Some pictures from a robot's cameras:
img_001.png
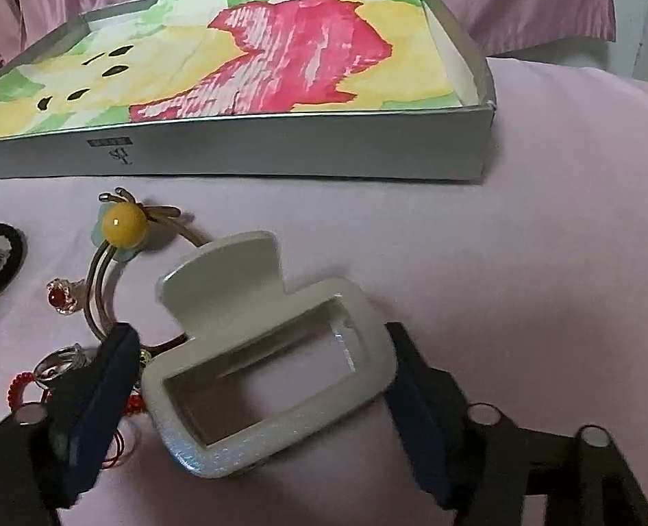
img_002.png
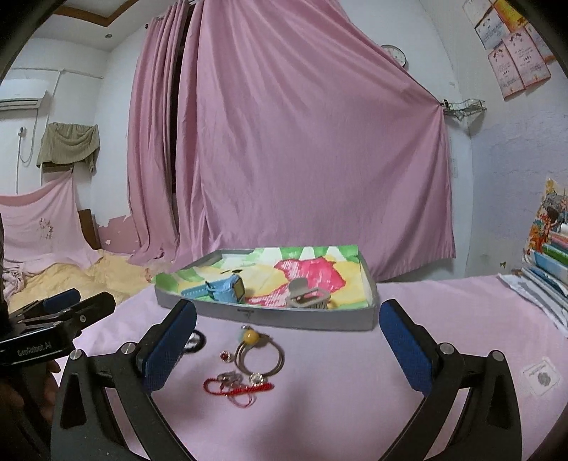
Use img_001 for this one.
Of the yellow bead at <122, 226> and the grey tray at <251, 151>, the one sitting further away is the grey tray.
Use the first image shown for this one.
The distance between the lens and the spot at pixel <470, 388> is 121 mm.
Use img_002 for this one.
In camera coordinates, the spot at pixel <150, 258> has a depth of 1490 mm.
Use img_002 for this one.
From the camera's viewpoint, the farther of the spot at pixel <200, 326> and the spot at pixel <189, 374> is the spot at pixel <200, 326>.
